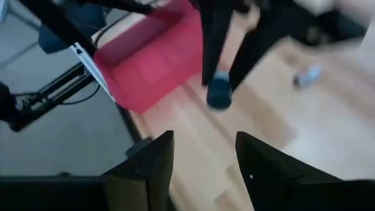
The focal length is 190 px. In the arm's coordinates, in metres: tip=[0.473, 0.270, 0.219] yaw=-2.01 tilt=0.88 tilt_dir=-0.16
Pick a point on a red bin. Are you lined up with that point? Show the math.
Red bin: at (153, 64)
Where the gripper would land if lowered vertically: (240, 181)
Gap right in the image: about -0.171 m
Gap up in the image: about 0.269 m
Image right, in the arm's axes = (cos(yaw), sin(yaw)) = (cos(-2.01), sin(-2.01)) = (-0.425, -0.905)
Image up, in the arm's axes = (-sin(yaw), cos(yaw)) = (0.905, -0.425)
Move = gap right * image right + gap up * image up = -0.171 * (-0.425, -0.905) + 0.269 * (0.905, -0.425) = (0.316, 0.040) m
Goal = tip + move = (0.473, 0.270) + (0.316, 0.040) = (0.789, 0.310) m
Distance to move = sqrt(0.316^2 + 0.040^2) = 0.319 m
Lined up (within 0.02 m)? 0.319 >= 0.02, so no
